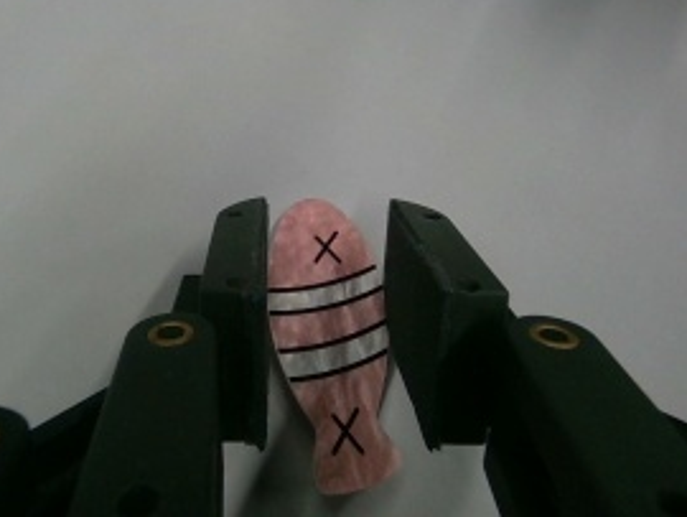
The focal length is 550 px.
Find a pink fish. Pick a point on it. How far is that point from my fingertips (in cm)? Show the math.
Where the fingertips would meet: pixel (327, 248), depth ≈ 11.4 cm
Pink fish: pixel (326, 304), depth ≈ 9.3 cm
Ahead = object depth - fingertip depth = 9.3 - 11.4 = -2.1 cm
Right of the fingertips ≈ -0.2 cm
Down from the fingertips ≈ 0.8 cm
Distance = √(ahead² + right² + down²) = √((-2.1)² + (-0.2)² + 0.8²) = 2.3 cm
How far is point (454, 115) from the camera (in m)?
0.144
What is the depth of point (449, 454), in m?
0.100
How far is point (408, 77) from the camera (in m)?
0.149
